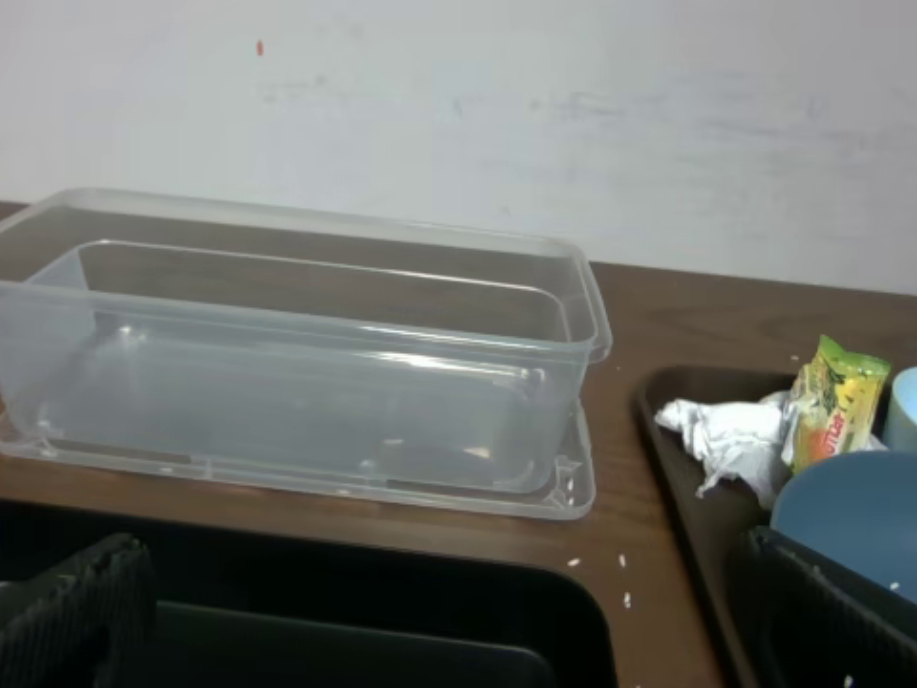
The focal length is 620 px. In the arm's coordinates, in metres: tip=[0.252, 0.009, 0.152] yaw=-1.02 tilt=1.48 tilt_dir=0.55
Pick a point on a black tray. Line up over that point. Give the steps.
Black tray: pixel (285, 610)
Where the gripper would land: below the picture
Gap right in the picture ~ -0.046 m
Gap up in the picture ~ 0.100 m
Picture right, in the arm's axes = (cos(yaw), sin(yaw)) = (cos(-1.02), sin(-1.02)) = (0.523, -0.852)
Picture up, in the arm's axes = (-sin(yaw), cos(yaw)) = (0.852, 0.523)
Move = gap right * picture right + gap up * picture up = -0.046 * (0.523, -0.852) + 0.100 * (0.852, 0.523) = (0.061, 0.091) m
New position = tip + move = (0.252, 0.009) + (0.061, 0.091) = (0.313, 0.100) m
Length of the move = sqrt(0.061**2 + 0.091**2) = 0.110 m
Lined up already (within 0.02 m)? 0.110 >= 0.02, so no
